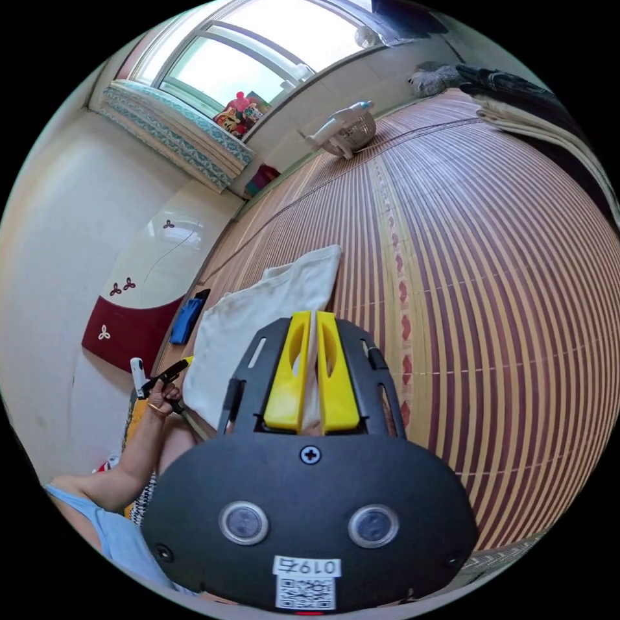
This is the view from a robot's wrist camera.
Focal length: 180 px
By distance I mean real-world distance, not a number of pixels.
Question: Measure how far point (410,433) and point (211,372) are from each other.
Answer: ~633 mm

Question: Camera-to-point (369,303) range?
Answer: ~287 mm

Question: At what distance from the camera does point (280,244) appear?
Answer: ~657 mm

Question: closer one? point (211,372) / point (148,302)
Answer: point (211,372)

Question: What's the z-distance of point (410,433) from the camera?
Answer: ~160 mm

